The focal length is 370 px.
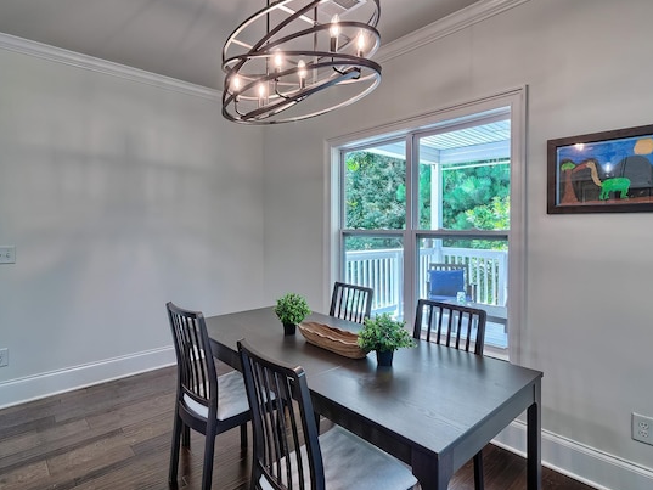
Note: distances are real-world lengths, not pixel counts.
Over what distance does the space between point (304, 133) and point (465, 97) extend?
1.74 metres

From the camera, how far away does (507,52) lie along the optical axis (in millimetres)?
2208

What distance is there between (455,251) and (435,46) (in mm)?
1438

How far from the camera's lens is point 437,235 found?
274 centimetres

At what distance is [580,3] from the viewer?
6.35ft

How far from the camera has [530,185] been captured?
2.13 m

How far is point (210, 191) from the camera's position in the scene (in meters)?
3.93

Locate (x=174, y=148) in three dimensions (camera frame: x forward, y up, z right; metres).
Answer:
(3.69, 0.94, -1.49)

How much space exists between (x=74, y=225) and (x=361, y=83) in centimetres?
269

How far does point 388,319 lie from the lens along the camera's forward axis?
1.58m

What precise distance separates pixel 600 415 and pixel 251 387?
72.3 inches

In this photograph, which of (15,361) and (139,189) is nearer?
(15,361)

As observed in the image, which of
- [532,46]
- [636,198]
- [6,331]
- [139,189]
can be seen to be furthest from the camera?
[139,189]

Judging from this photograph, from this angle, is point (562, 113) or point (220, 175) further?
point (220, 175)

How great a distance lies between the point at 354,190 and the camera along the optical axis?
3.49 meters

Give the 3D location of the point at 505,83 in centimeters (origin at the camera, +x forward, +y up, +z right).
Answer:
(222, 98, 109)

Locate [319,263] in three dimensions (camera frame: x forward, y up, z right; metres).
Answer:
(3.59, -0.18, -0.07)

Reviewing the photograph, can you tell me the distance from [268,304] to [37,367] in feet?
6.89

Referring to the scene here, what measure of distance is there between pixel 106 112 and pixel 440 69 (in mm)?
2820

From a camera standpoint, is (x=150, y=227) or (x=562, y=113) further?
(x=150, y=227)

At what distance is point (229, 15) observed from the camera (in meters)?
2.47

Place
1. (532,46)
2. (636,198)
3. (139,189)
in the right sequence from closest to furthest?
(636,198), (532,46), (139,189)

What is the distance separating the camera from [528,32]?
6.97ft
